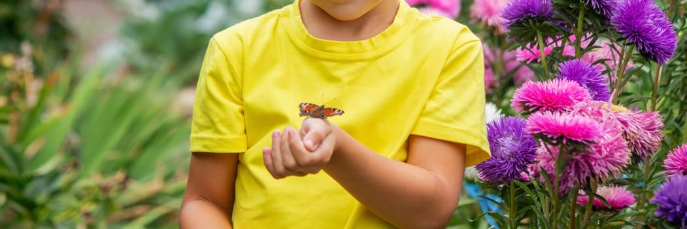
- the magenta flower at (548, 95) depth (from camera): 1.51 m
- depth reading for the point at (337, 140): 1.49 m
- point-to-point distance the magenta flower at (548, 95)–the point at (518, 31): 0.23 m
